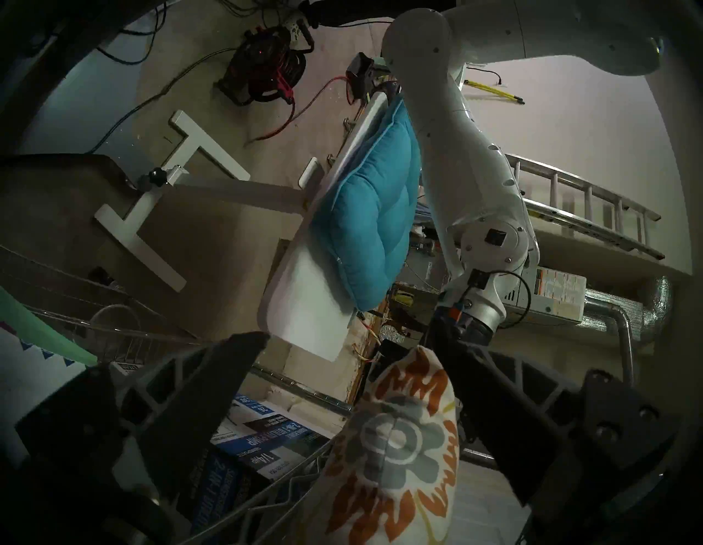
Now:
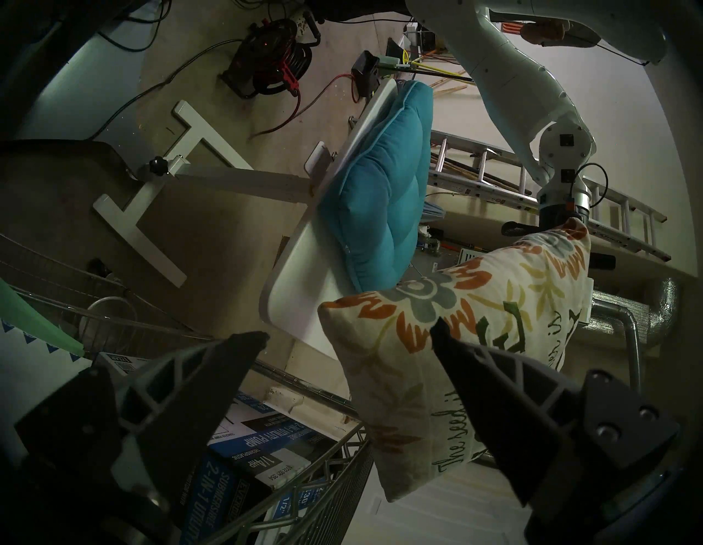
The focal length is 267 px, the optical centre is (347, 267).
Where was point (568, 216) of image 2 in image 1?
moved
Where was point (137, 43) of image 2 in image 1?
[133, 55]
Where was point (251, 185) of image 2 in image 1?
[248, 196]
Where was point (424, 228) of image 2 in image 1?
[419, 228]
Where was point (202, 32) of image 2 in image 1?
[197, 41]
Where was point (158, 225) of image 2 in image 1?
[158, 232]
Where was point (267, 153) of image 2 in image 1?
[263, 159]
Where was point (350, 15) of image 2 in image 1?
[344, 20]
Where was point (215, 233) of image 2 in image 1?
[213, 238]
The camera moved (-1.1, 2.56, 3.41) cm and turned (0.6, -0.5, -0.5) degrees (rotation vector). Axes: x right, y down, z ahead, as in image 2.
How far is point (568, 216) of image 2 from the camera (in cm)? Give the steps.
In image 1: it moved, so can't triangulate
Depth ≈ 31.2 cm
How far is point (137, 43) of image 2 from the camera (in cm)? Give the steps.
In image 1: (133, 55)
Lens distortion: too large to triangulate
Depth ≈ 56.6 cm
